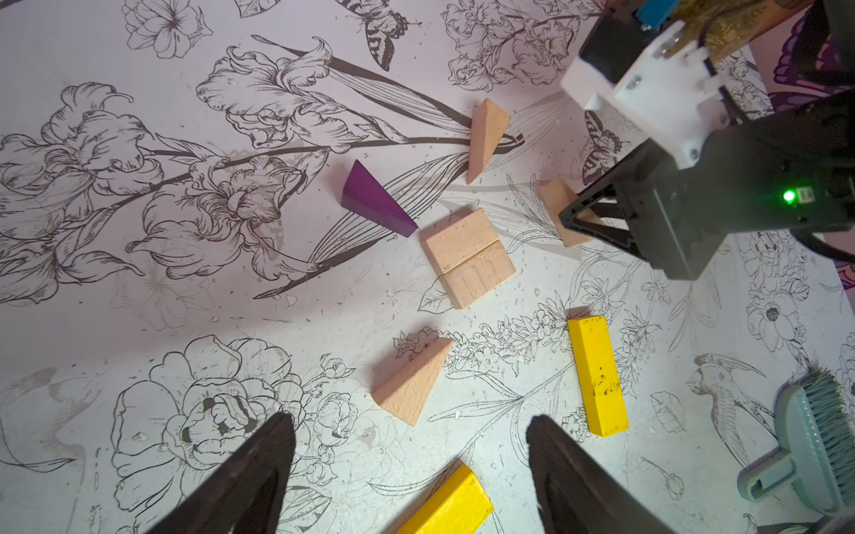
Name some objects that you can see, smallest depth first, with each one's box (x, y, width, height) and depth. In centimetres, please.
wooden triangular block: [372, 338, 82, 88], 19.4 cm
yellow rectangular block: [397, 465, 97, 69], 20.6 cm
purple triangular block: [341, 160, 77, 77], 21.2 cm
yellow rectangular block: [568, 316, 61, 121], 25.4 cm
wooden triangular block: [467, 98, 43, 85], 25.4 cm

